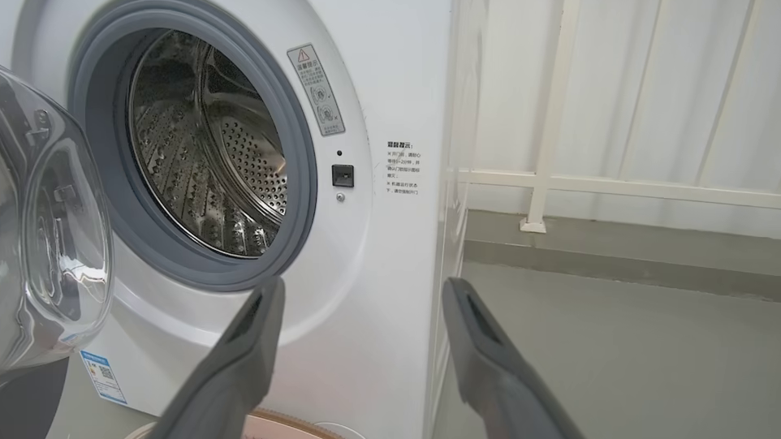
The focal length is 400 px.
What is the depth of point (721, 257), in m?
0.96
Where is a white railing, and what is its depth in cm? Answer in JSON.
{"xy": [541, 181], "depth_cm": 107.9}
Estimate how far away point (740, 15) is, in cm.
86.5
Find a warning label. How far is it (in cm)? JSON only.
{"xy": [306, 63], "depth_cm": 35.5}
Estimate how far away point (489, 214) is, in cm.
120.8
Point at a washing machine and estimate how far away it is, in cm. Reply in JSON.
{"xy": [256, 59], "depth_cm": 36.8}
